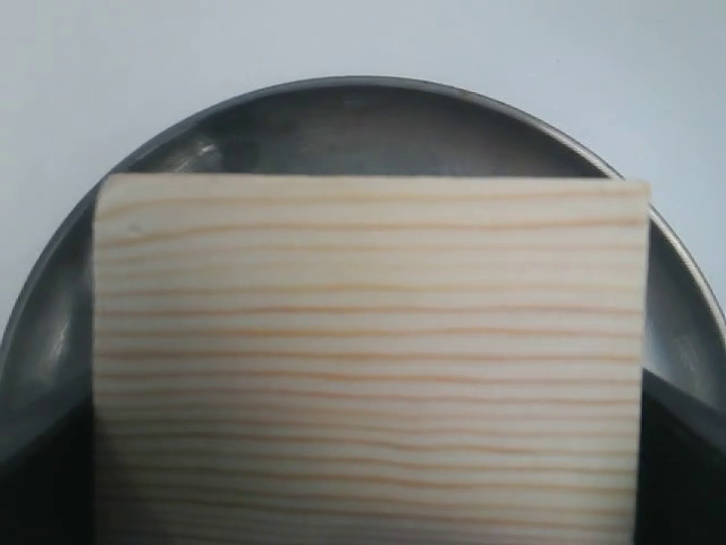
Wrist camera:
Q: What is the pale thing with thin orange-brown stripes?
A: a wooden block
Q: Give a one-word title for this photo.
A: Woodgrain
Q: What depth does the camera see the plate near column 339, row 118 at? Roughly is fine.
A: about 205 mm
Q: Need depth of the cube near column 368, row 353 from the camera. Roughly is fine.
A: about 74 mm
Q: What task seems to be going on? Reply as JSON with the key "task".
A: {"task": "moving a wooden block over a round metal dish"}
